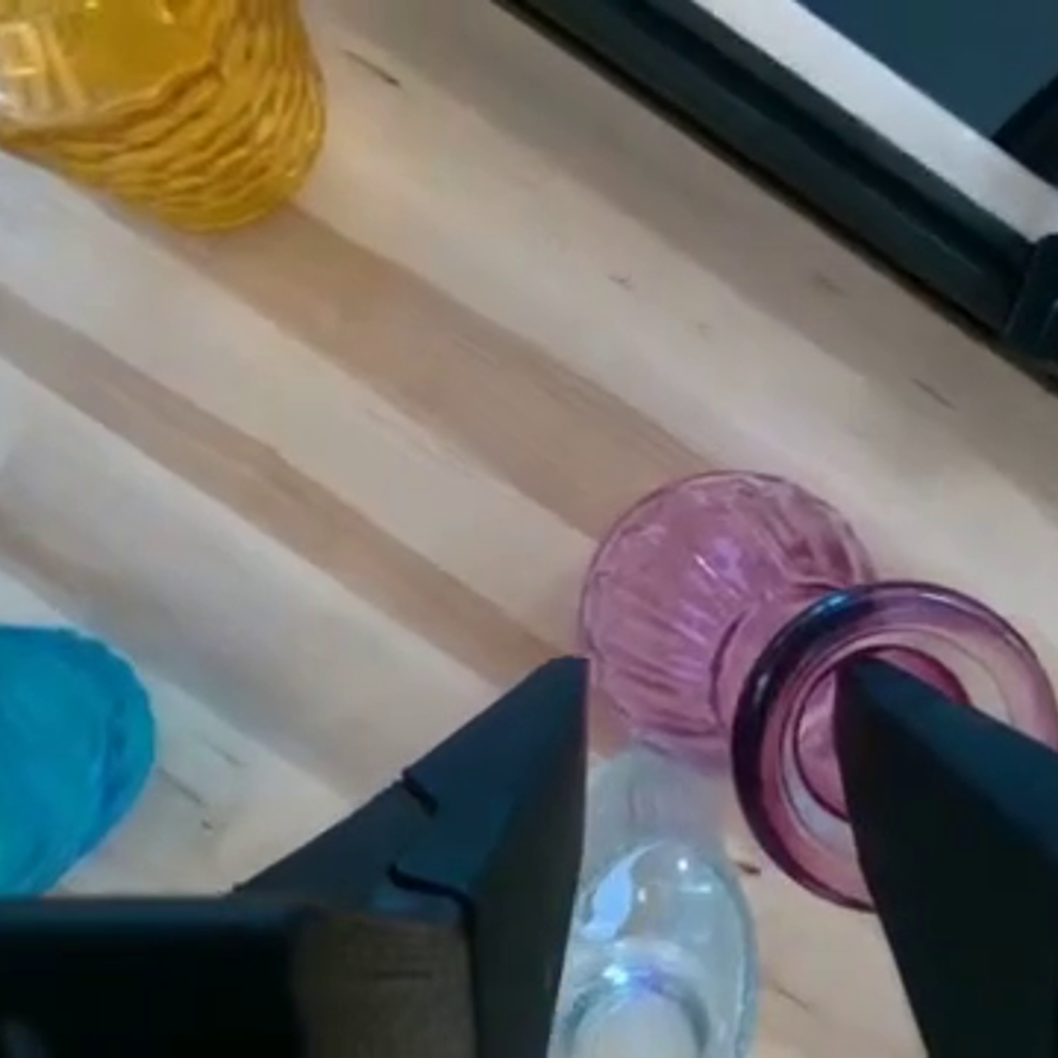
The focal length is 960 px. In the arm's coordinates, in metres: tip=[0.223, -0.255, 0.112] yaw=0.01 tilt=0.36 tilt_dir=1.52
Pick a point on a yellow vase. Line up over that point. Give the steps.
Yellow vase: pixel (154, 92)
Spot straight below the gripper: (669, 604)
Offset right in the image ≈ -0.092 m
Offset up in the image ≈ 0.093 m
Image right, in the arm's axes = (cos(yaw), sin(yaw)) = (cos(0.01), sin(0.01)) = (1.000, 0.010)
Image up, in the arm's axes = (-sin(yaw), cos(yaw)) = (-0.010, 1.000)
Move = offset right · image right + offset up · image up = -0.092 · (1.000, 0.010) + 0.093 · (-0.010, 1.000) = (-0.093, 0.092) m
Goal = tip + move = (0.223, -0.255) + (-0.093, 0.092) = (0.130, -0.163) m
Distance to move = √((-0.093)² + 0.092²) = 0.131 m
Lined up already (within 0.02 m)? 0.131 ≥ 0.02, so no
